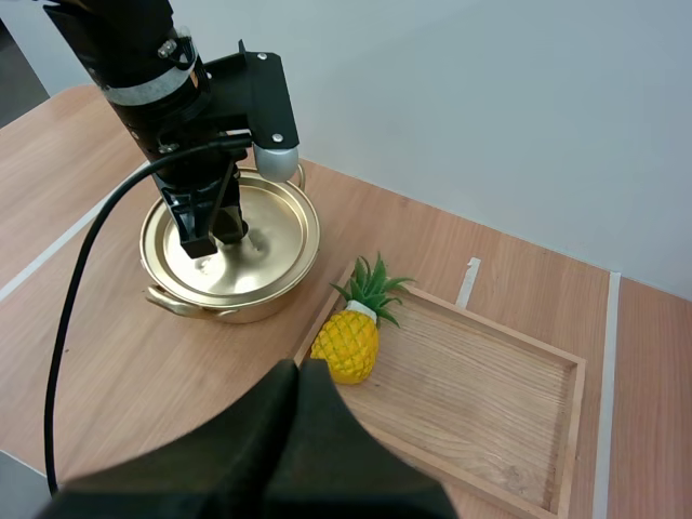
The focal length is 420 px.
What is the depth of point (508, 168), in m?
0.460
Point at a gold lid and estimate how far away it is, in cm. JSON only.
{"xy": [257, 269], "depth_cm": 39.1}
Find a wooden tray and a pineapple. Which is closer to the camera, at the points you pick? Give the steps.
Wooden tray: pixel (471, 399), depth: about 39.6 cm
Pineapple: pixel (347, 343), depth: about 35.9 cm
Compare the depths: 35.9 < 39.6
Closer to the camera: pineapple
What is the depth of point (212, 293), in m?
0.374
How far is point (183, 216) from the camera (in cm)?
28.9
